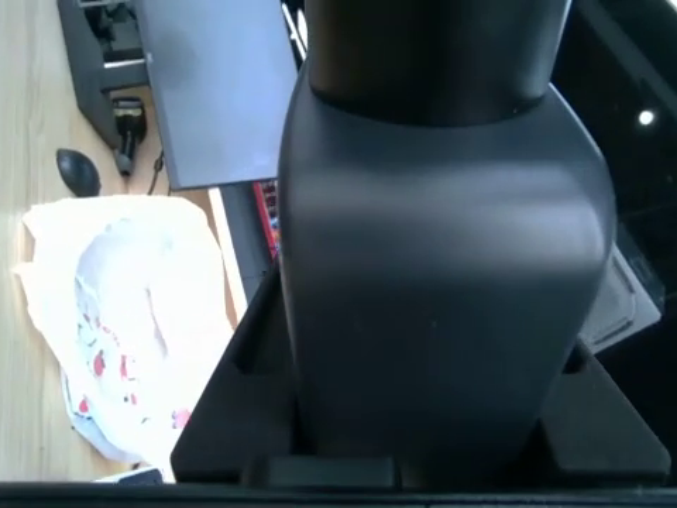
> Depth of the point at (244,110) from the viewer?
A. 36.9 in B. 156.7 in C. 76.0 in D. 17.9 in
A
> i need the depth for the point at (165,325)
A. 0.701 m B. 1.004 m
A
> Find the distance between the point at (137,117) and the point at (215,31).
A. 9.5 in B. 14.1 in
A
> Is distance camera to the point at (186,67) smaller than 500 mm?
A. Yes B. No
B
